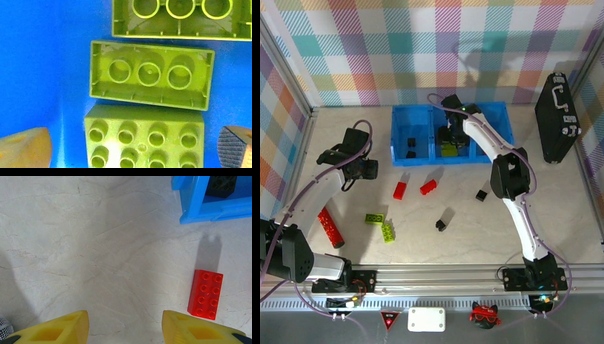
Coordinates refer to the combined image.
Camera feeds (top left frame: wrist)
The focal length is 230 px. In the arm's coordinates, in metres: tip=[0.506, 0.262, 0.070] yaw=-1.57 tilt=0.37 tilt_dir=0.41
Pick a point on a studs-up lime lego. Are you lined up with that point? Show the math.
Studs-up lime lego: at (144, 148)
Where the gripper would land: (143, 111)
Offset right in the image ≈ 0.001 m
Offset up in the image ≈ -0.020 m
Image right, in the arm's axes = (cos(yaw), sin(yaw)) = (cos(-1.57), sin(-1.57)) = (0.001, -1.000)
Image up, in the arm's axes = (-sin(yaw), cos(yaw)) = (1.000, 0.001)
Move = offset right * image right + offset up * image up = 0.001 * (0.001, -1.000) + (-0.020) * (1.000, 0.001) = (-0.020, -0.001) m
New position = tip + move = (0.506, 0.262) + (-0.020, -0.001) = (0.486, 0.261) m
Length of the move = sqrt((-0.020)^2 + (-0.001)^2) = 0.02002 m
Lined up (within 0.02 m)? 0.02002 >= 0.02, so no
